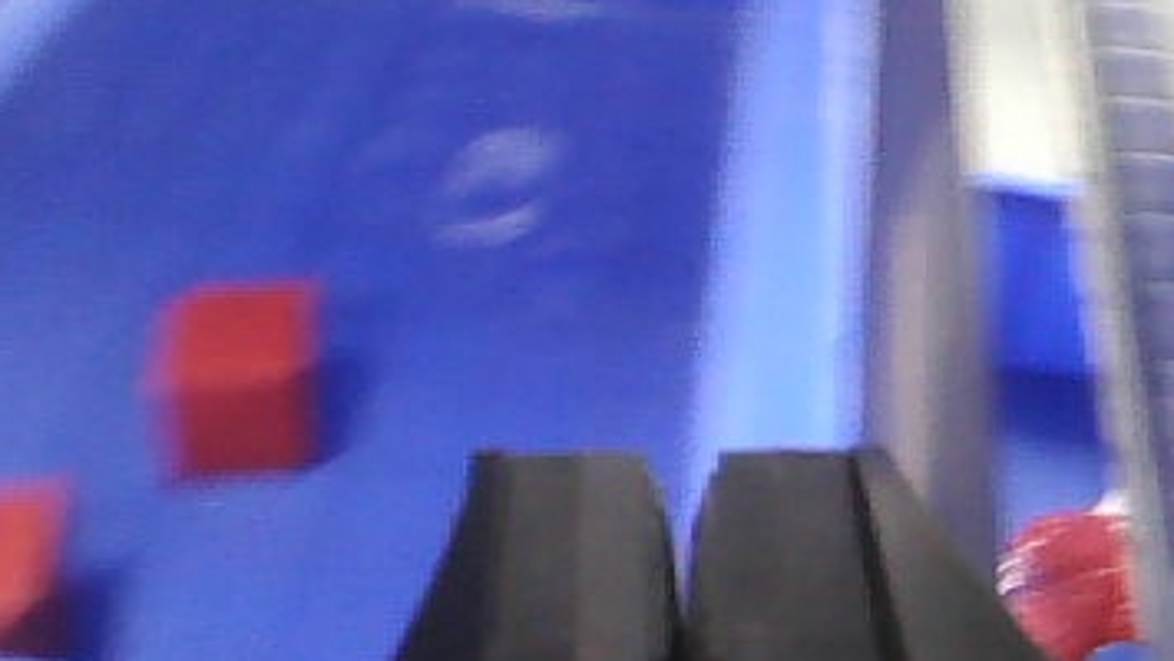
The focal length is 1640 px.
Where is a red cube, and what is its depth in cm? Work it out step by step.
Position in the image: (236, 355)
Edge pixels: (234, 285), (234, 474)
Span in the image = 474 - 285 = 189 px
True span: about 4.8 cm
Distance from the camera = focal length * true span / span in the image = 1640 * 4.8 / 189 = 41.7 cm
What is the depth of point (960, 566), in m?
0.10
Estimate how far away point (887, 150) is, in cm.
52.9
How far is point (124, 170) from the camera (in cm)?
53.6
